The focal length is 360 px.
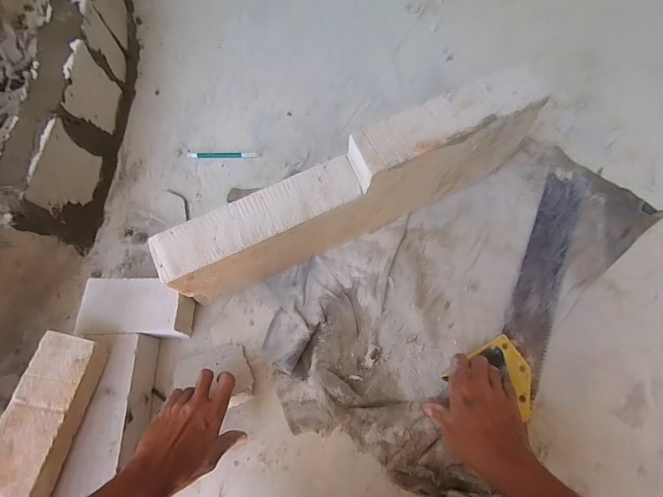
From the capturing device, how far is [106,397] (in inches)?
19.37

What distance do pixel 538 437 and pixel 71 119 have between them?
907mm

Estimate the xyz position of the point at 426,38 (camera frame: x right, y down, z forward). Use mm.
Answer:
(220, -489, 818)

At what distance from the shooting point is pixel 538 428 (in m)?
0.54

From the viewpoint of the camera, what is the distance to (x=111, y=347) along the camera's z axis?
51.4 cm

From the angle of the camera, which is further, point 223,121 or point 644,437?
point 223,121

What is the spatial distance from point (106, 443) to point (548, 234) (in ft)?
2.48

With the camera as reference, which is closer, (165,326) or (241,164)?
(165,326)

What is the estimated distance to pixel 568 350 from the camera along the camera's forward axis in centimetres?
56.2

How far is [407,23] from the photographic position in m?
0.84

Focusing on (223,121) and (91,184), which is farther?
(223,121)

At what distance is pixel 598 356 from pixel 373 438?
374 mm

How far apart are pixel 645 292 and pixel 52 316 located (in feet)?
3.32

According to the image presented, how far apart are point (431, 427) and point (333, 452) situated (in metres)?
0.15

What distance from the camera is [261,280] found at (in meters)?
0.62

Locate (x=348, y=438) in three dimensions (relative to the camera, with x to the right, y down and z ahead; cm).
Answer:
(2.5, 28.4, 53.7)

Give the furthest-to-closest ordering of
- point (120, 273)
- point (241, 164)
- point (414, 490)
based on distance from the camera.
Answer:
point (241, 164) > point (120, 273) > point (414, 490)

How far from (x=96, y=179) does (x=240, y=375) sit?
46.3 cm

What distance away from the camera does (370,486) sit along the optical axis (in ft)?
1.69

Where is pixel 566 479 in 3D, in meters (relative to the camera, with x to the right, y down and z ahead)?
(0.333, 0.328, 0.514)

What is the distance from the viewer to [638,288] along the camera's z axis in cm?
60.3

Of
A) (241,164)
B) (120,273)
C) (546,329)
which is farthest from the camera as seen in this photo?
(241,164)

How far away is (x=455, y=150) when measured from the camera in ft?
1.69
